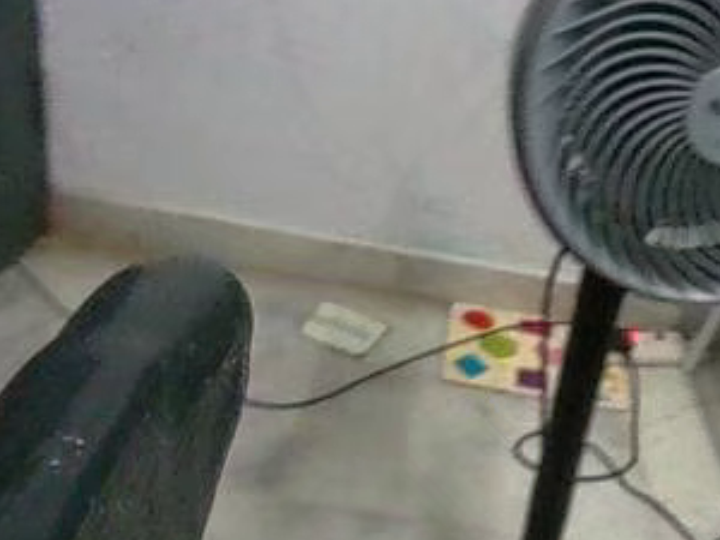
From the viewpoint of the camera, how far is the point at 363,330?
143.1 centimetres

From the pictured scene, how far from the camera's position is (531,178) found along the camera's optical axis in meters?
0.589

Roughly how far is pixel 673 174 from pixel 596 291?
0.563 ft

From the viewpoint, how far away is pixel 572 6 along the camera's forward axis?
1.810ft

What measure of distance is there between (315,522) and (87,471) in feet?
3.604

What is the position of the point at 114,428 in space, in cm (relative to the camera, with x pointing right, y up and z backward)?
(-1.7, -1.1, -7.0)

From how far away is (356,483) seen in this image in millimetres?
1183

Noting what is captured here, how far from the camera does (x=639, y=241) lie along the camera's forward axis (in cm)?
60.6

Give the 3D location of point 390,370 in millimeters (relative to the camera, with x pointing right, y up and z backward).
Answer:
(44, -140, -1359)

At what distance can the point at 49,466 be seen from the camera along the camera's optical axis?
66 mm

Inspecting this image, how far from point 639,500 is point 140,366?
47.30 inches

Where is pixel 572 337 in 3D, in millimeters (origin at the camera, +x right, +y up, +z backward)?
(172, -55, -774)

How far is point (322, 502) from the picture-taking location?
115.5cm

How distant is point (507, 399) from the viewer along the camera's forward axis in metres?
1.329

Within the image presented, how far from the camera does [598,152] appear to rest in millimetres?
590

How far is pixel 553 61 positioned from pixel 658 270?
0.503 ft
